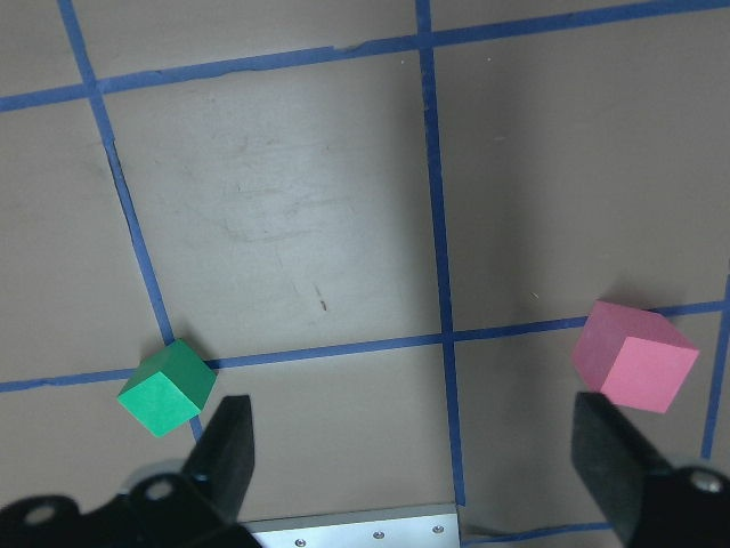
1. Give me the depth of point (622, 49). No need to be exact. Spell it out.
fifteen inches
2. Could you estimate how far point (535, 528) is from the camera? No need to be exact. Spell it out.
twenty-two inches
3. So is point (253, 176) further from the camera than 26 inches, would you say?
no
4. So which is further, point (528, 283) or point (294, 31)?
point (528, 283)
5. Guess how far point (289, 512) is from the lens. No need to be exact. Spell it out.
twenty-one inches
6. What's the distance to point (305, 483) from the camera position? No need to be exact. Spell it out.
twenty-one inches
